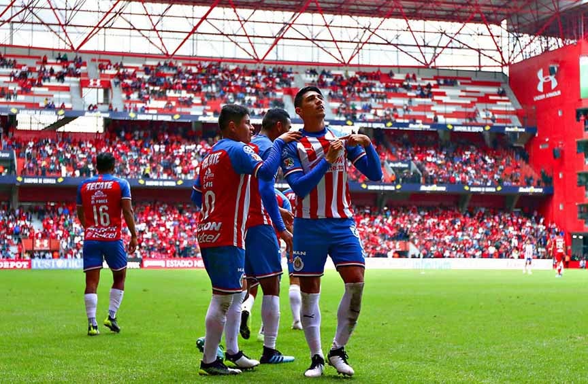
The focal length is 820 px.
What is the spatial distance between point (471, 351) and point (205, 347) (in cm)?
325

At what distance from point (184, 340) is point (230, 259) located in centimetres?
324

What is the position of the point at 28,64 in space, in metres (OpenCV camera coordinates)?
(-18.56, -8.94, 57.16)

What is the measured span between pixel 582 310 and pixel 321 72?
4945 cm

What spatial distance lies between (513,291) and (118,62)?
43.8 m

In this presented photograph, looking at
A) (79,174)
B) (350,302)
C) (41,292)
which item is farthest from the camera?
(79,174)

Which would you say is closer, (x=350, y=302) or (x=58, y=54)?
(x=350, y=302)

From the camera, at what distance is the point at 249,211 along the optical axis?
8906 millimetres

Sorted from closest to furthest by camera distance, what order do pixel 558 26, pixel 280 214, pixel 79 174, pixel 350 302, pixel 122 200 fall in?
pixel 350 302
pixel 280 214
pixel 122 200
pixel 79 174
pixel 558 26

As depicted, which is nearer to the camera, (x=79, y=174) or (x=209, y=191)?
(x=209, y=191)

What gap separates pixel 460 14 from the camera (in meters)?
62.6

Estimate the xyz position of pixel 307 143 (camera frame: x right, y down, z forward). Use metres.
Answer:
(0.13, -0.46, 7.71)

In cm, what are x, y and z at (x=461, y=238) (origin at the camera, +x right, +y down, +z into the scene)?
(1108, 306, 5406)

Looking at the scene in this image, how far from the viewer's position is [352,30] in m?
63.1

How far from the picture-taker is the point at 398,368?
25.5 ft

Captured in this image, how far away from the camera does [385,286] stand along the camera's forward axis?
25766 mm

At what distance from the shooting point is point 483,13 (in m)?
62.3

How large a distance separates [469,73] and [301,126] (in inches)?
660

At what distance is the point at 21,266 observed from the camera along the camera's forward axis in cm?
4347

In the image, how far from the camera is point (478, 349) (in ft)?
30.3

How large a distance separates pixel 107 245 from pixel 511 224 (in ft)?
164

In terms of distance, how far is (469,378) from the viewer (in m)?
7.12

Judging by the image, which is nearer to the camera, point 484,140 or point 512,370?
point 512,370
